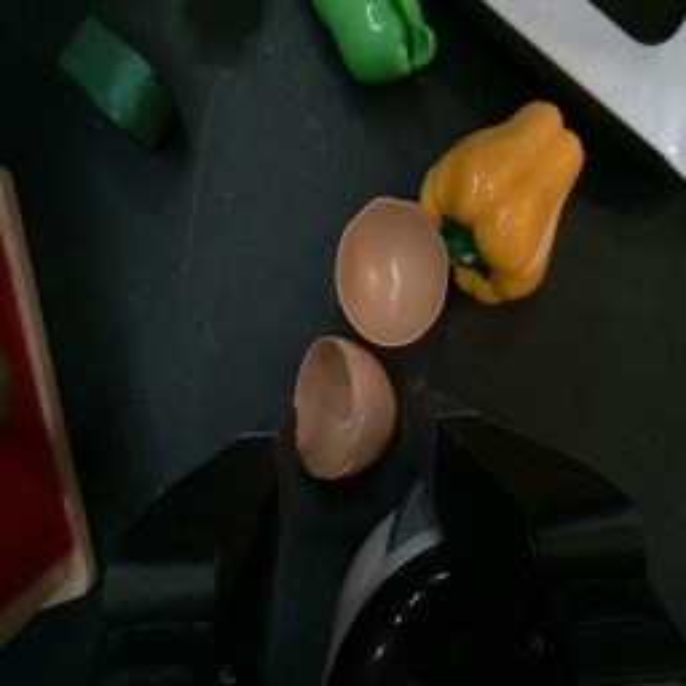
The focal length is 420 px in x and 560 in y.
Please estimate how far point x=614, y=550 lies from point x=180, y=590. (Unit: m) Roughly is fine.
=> 0.07
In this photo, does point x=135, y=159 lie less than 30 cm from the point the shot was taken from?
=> Yes
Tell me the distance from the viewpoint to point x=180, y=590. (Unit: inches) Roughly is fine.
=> 3
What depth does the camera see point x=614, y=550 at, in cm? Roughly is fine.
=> 7
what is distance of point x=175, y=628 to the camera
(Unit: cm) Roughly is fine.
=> 7
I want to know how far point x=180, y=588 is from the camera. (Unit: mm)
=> 68
